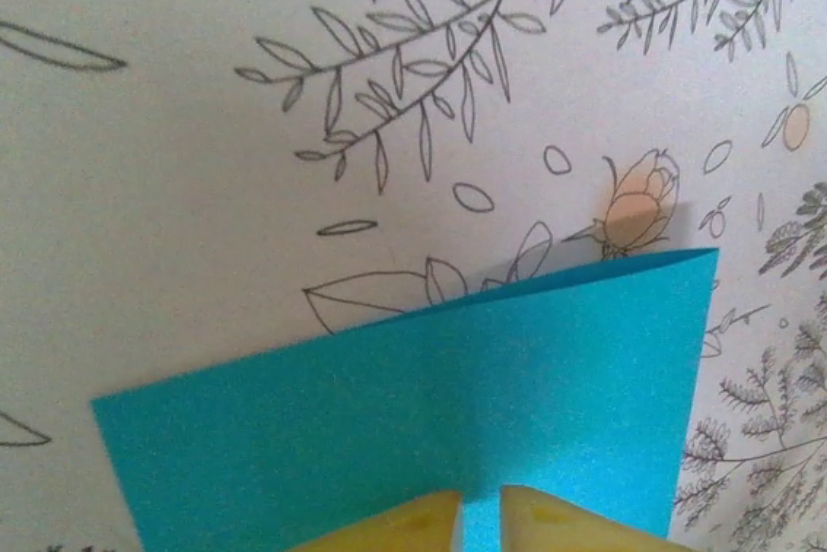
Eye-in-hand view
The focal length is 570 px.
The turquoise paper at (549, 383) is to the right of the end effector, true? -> yep
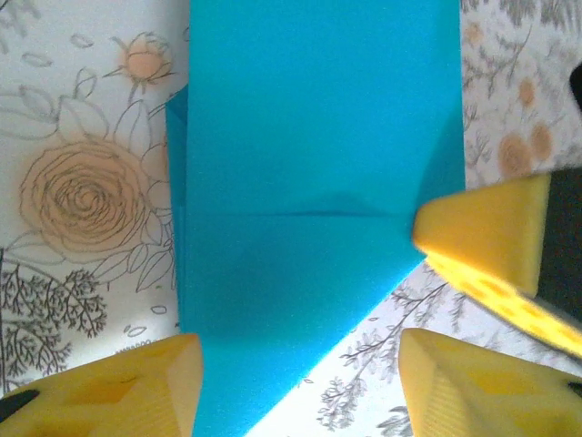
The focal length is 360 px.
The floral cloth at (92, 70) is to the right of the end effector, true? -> nope
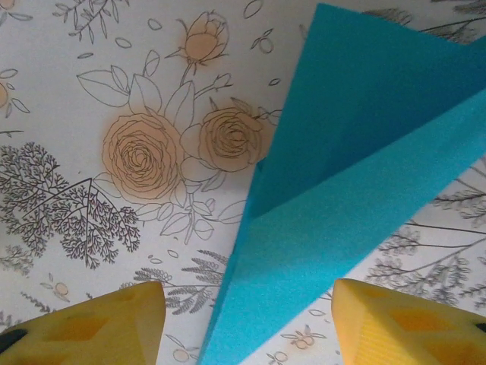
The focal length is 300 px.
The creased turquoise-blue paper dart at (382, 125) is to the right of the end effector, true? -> yep
